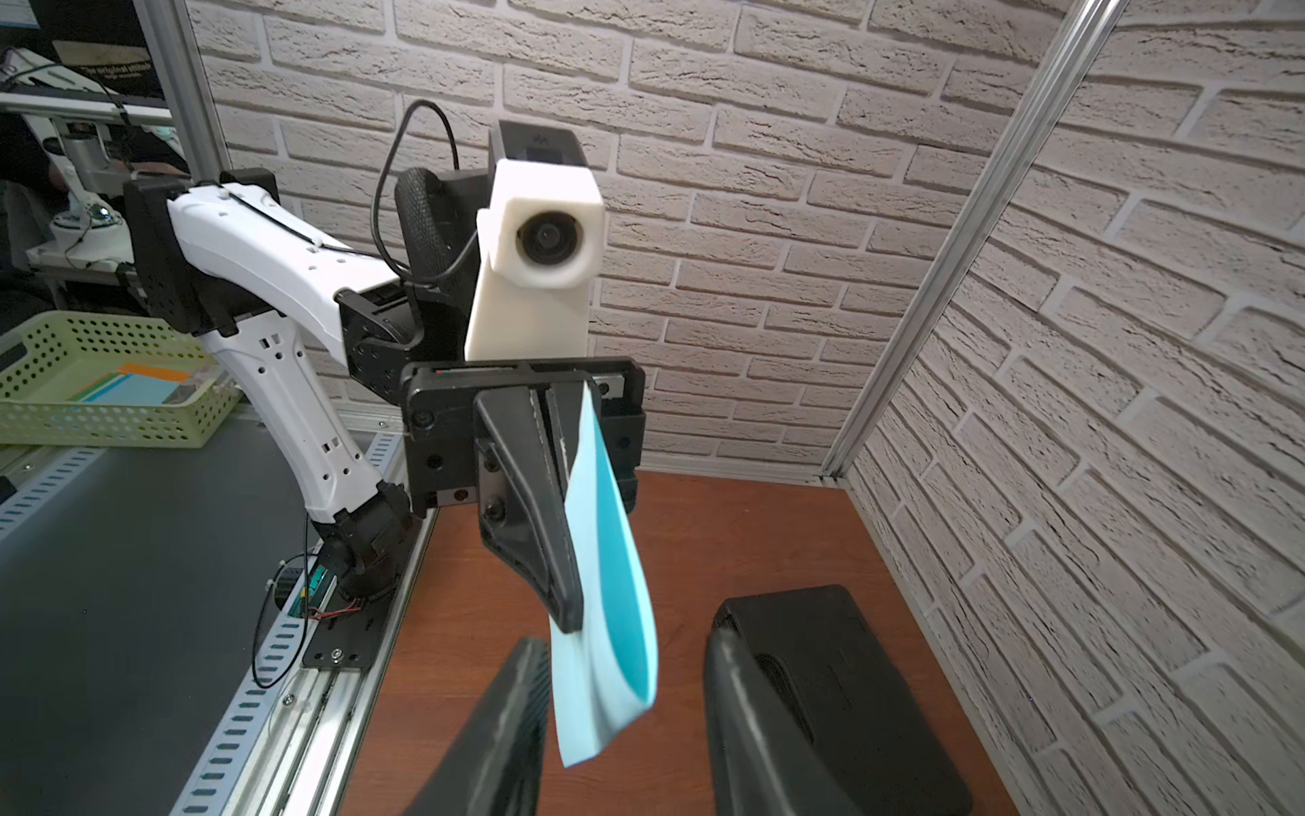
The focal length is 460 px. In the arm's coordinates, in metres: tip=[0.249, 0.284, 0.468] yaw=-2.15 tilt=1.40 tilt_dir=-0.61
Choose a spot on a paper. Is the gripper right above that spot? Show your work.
Paper: at (607, 600)
Spot straight below the gripper: (635, 665)
Gap right in the image ≈ -0.006 m
Gap up in the image ≈ 0.019 m
Image right, in the arm's axes = (cos(yaw), sin(yaw)) = (cos(-2.15), sin(-2.15)) = (-0.547, -0.837)
Image up, in the arm's axes = (-sin(yaw), cos(yaw)) = (0.837, -0.547)
Move = gap right · image right + gap up · image up = -0.006 · (-0.547, -0.837) + 0.019 · (0.837, -0.547) = (0.019, -0.005) m
Target = tip + move = (0.249, 0.284) + (0.019, -0.005) = (0.268, 0.279) m
Length of the move = √(0.019² + (-0.005)²) = 0.01965 m
Lined up (within 0.02 m)? 0.01965 < 0.02, so yes
